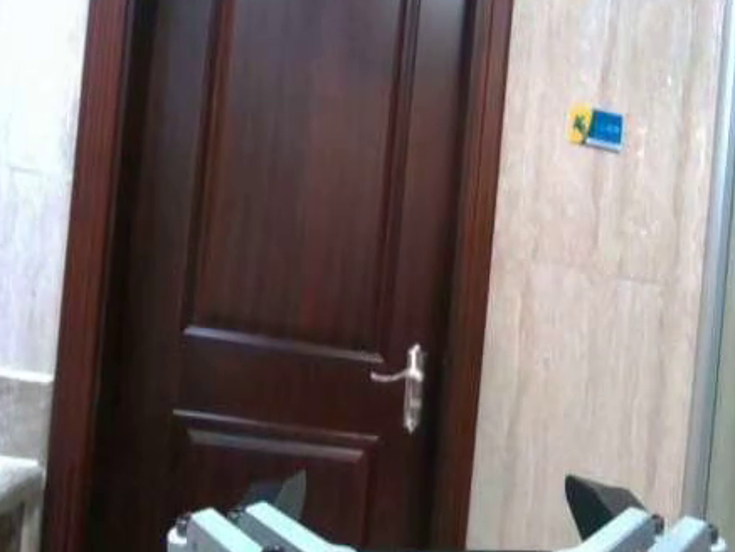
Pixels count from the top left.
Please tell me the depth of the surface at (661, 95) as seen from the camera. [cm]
122.5 cm

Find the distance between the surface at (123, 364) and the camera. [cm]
118.3 cm

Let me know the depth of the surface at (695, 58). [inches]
48.6 in

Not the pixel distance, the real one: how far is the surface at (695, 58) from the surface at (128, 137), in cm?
126.8 cm

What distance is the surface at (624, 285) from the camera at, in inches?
46.9 in

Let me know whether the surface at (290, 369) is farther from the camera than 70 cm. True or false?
true

